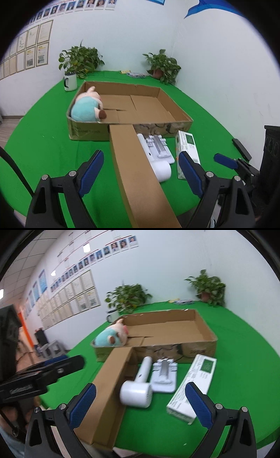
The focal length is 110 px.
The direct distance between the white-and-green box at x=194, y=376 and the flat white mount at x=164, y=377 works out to 8.3 cm.
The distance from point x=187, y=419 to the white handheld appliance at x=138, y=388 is 13.0 cm.
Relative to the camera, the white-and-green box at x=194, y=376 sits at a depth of 23.7 cm.
